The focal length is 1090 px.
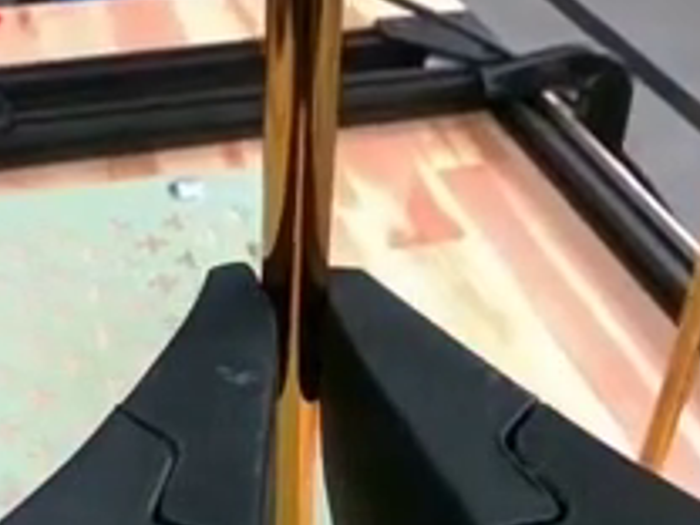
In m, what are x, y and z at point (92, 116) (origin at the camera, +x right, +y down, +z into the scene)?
(-0.132, -0.075, 0.546)

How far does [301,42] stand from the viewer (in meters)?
0.09

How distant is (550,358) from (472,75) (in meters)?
0.19

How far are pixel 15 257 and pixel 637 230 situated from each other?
0.31 meters

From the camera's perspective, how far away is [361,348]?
87 mm

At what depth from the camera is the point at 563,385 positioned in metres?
0.44

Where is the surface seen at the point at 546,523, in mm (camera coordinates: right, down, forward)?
(11, 14, 64)

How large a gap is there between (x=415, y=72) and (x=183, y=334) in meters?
0.52

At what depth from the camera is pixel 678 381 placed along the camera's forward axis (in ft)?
0.91

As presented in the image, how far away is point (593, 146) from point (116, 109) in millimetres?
240

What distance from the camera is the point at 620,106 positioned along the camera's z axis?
600mm

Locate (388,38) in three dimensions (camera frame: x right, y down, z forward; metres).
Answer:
(0.021, -0.127, 0.619)

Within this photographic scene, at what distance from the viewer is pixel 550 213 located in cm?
53.0

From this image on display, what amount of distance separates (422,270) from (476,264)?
0.03 m

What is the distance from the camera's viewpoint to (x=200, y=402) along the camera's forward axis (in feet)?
0.25

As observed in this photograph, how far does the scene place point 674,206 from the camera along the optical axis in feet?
6.79

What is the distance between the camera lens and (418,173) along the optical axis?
1.802ft
